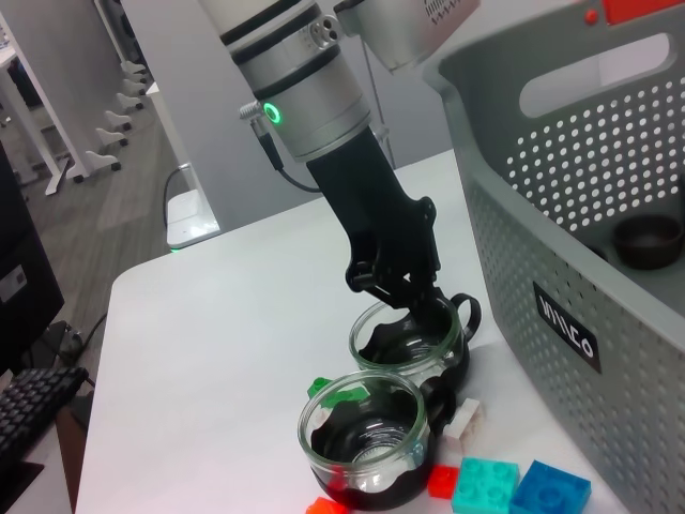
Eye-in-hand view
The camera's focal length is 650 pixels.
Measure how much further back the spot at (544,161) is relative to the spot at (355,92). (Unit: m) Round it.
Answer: 0.10
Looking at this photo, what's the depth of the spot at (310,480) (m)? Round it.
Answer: 0.40
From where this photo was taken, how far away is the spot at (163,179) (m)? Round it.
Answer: 2.93
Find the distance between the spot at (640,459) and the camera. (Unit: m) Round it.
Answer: 0.28
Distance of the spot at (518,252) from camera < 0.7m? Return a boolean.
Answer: True
